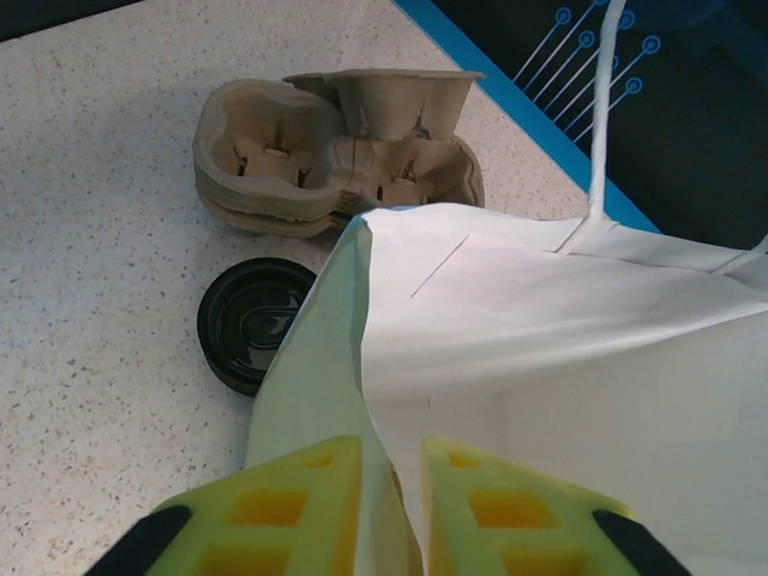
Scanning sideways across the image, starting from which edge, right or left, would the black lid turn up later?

right

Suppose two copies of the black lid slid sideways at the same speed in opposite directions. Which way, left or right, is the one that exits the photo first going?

left

